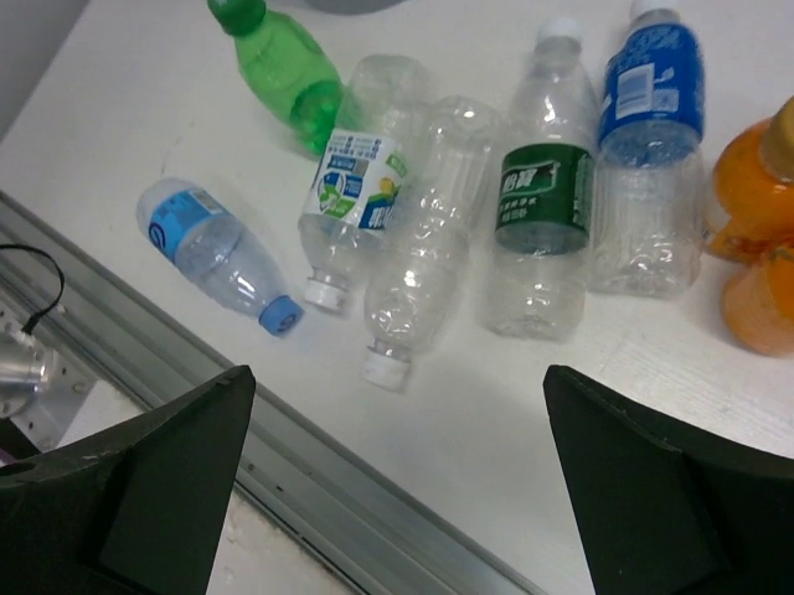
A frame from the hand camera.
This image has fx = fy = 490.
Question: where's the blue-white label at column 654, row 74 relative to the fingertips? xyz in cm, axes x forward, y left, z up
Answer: (14.9, -15.7, 16.3)

